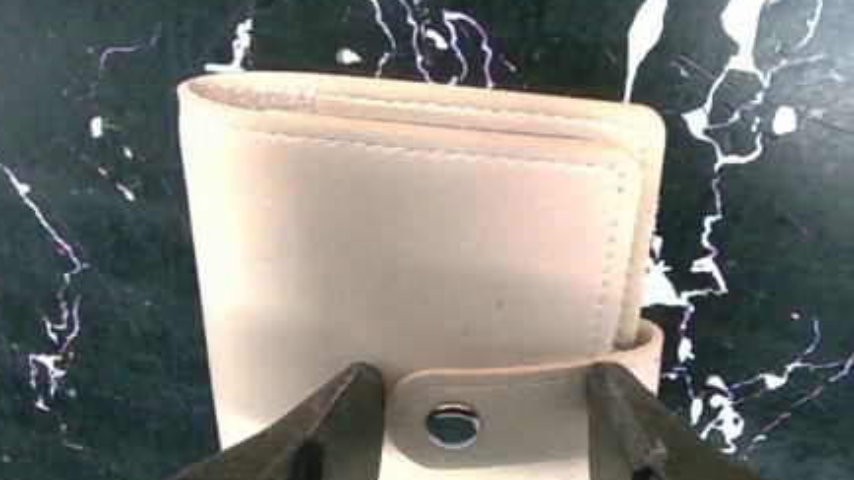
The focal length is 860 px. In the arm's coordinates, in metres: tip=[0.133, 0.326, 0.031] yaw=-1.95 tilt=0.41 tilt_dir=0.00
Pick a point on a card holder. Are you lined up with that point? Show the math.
Card holder: at (422, 213)
Where the gripper would land: (480, 383)
Offset right in the image ≈ -0.009 m
Offset up in the image ≈ 0.031 m
Image right, in the arm's axes = (cos(yaw), sin(yaw)) = (cos(-1.95), sin(-1.95)) = (-0.370, -0.929)
Image up, in the arm's axes = (-sin(yaw), cos(yaw)) = (0.929, -0.370)
Move = offset right × image right + offset up × image up = -0.009 × (-0.370, -0.929) + 0.031 × (0.929, -0.370) = (0.032, -0.003) m
New position = tip + move = (0.133, 0.326) + (0.032, -0.003) = (0.165, 0.323) m
Distance to move = √(0.032² + (-0.003)²) = 0.032 m
Lined up (within 0.02 m)? 0.032 ≥ 0.02, so no
